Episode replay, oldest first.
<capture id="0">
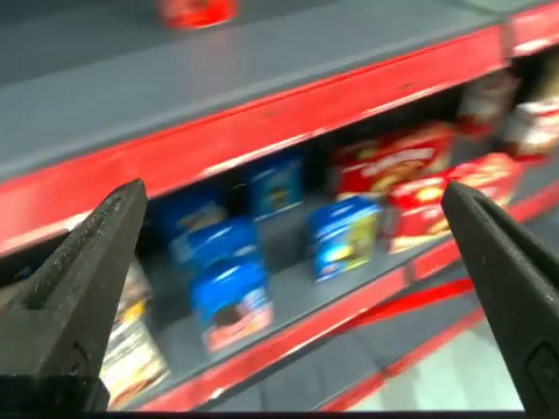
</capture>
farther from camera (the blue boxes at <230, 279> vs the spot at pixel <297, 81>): The blue boxes at <230, 279>.
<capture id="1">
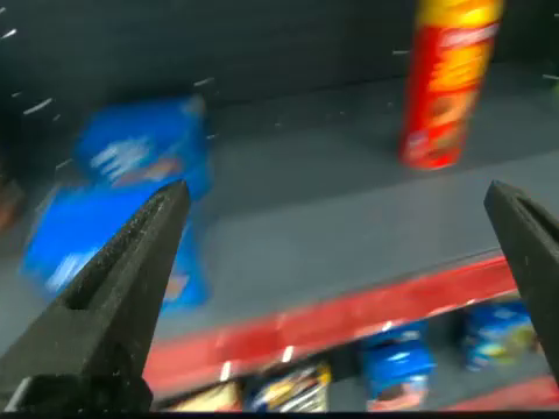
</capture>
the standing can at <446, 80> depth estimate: 376 mm.
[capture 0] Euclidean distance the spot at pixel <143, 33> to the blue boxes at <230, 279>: 299 mm.
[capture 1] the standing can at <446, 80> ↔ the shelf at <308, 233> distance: 205 mm.
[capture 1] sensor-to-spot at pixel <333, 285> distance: 334 mm.
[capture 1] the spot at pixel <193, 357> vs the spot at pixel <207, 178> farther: The spot at pixel <207, 178>.
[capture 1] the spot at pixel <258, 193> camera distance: 430 mm.
